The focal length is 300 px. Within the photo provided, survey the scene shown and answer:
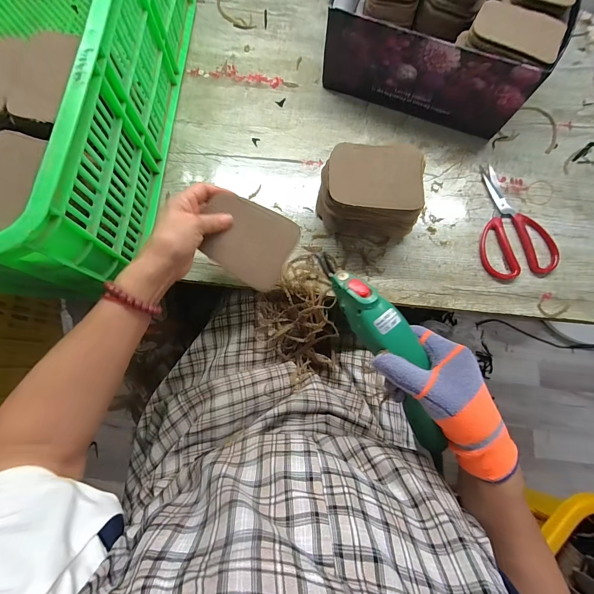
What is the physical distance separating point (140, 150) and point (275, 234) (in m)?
0.223

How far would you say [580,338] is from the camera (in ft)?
3.156

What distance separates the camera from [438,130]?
52.6 cm

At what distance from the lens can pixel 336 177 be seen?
1.283 feet

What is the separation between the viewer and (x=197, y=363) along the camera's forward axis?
44.9 cm

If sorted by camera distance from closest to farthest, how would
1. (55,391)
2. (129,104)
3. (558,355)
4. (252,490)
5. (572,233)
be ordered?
(252,490)
(55,391)
(129,104)
(572,233)
(558,355)

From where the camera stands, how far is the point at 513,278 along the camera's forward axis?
454mm

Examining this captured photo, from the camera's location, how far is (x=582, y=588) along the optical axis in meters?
0.463

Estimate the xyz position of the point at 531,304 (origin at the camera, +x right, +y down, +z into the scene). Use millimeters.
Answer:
(348, 11, 450)

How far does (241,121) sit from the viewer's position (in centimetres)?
51.4

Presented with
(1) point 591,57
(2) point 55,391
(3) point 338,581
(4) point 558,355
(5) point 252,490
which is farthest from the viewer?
(4) point 558,355

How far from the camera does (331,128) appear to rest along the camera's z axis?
1.692 feet

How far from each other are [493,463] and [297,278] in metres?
0.299

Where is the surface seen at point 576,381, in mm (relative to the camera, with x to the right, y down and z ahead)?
(906, 272, 981)

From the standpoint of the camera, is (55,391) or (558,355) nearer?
(55,391)

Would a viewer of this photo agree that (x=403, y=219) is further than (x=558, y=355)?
No

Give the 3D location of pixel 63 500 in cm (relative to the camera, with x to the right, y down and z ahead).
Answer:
(-15.6, 13.5, 20.2)

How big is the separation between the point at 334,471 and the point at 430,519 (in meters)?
0.081

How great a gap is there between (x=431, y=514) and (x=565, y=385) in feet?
3.517

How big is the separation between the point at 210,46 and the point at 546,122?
611mm

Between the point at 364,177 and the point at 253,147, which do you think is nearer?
the point at 364,177

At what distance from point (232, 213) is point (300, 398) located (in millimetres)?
259

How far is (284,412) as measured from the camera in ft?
1.297
